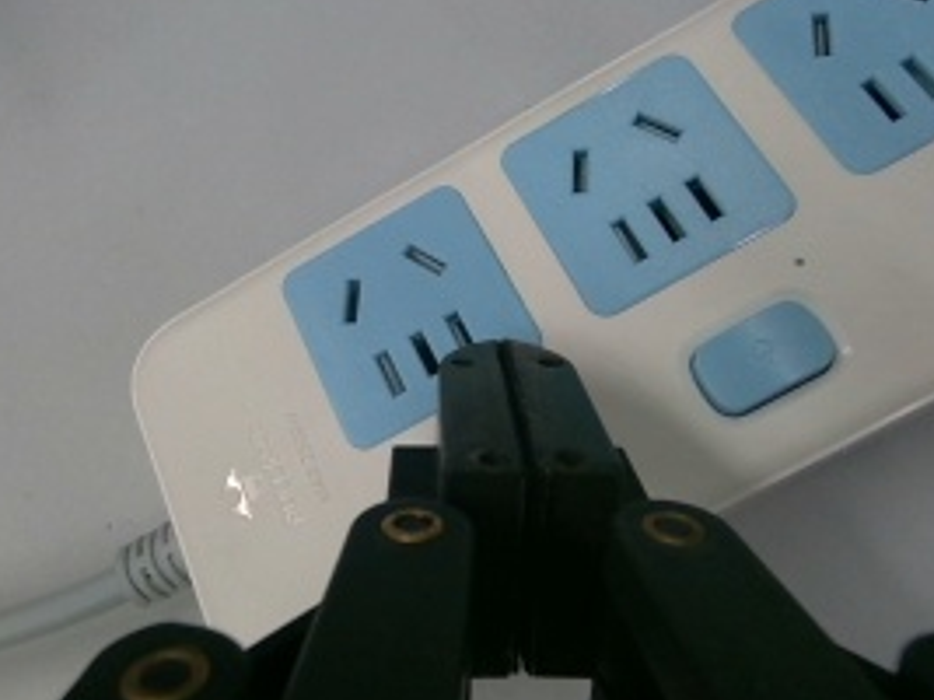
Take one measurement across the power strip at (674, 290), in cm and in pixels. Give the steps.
Real span: about 6.9 cm
Opposite edges: (572, 89), (772, 482)
Span in pixels = sqrt((772 - 572)^2 + (482 - 89)^2) = 441 px
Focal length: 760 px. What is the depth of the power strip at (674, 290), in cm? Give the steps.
Depth = focal length * real span / span in pixels = 760 * 6.9 / 441 = 11.9 cm
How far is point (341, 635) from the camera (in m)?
0.056
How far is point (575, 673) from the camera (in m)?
0.077
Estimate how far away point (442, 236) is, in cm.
12.4
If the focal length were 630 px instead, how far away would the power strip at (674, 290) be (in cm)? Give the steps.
Depth = focal length * real span / span in pixels = 630 * 6.9 / 441 = 9.9 cm
